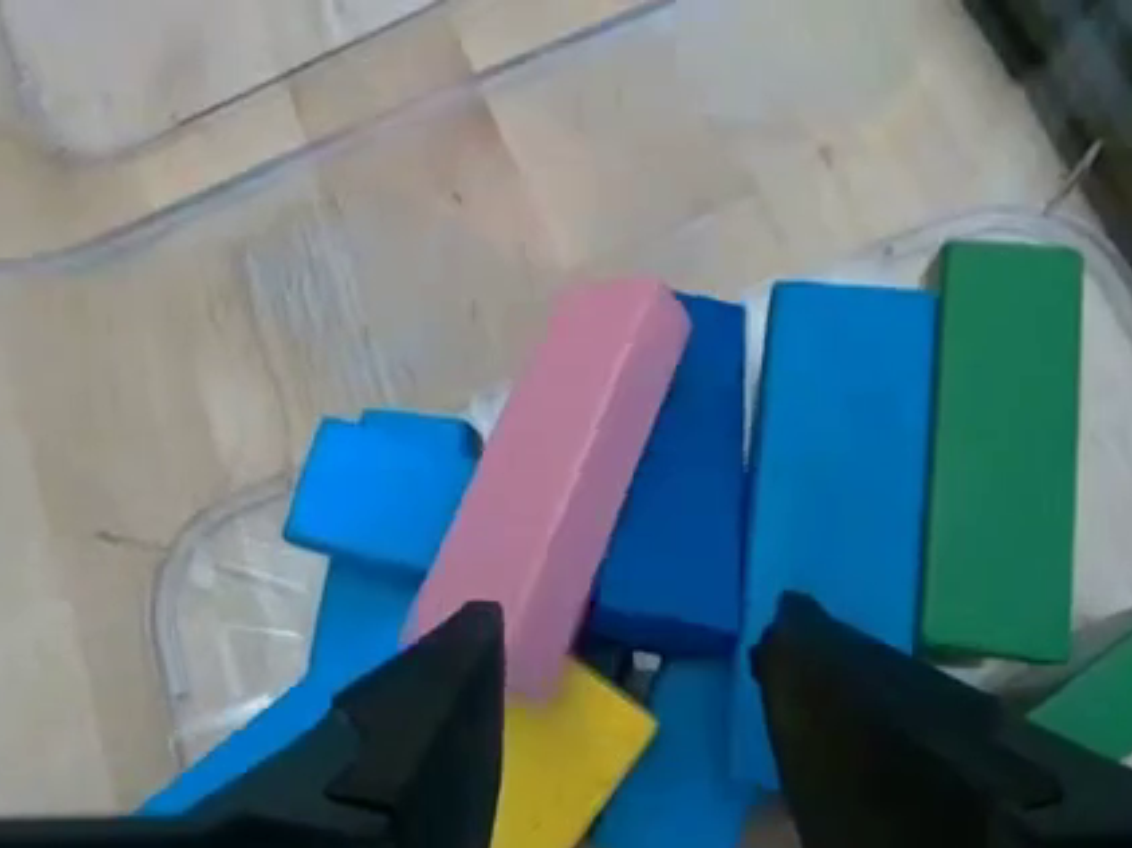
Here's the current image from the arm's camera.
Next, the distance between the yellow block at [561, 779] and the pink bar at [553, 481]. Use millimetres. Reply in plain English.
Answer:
Measured in 3D, the distance from the yellow block at [561, 779] to the pink bar at [553, 481] is 52 millimetres.
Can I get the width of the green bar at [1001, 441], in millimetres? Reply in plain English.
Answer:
The span of the green bar at [1001, 441] from edge to edge is 25 millimetres.
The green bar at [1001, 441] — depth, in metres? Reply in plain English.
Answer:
The estimated depth of the green bar at [1001, 441] from the camera is 0.154 metres.
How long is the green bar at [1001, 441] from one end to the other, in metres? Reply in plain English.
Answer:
The longest side of the green bar at [1001, 441] is approximately 0.077 metres.
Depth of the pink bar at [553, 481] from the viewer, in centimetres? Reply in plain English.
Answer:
The pink bar at [553, 481] is at a depth of 14.5 centimetres.
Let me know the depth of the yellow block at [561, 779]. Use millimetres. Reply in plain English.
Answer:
Looking through the camera, the yellow block at [561, 779] is about 150 millimetres away.
